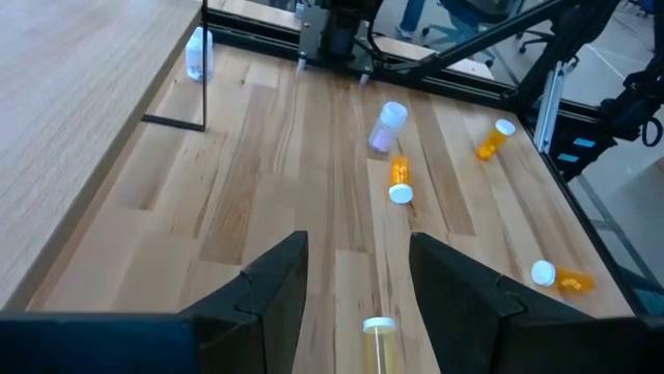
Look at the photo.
Question: In the camera image, which one lacks the other on its right side: the white cap at (543, 273) or the pale yellow bottle at (377, 352)?
Answer: the white cap

Question: Viewed in portrait after a clockwise quarter-turn, does the white cap at (543, 273) lie toward the top or bottom?
Answer: bottom

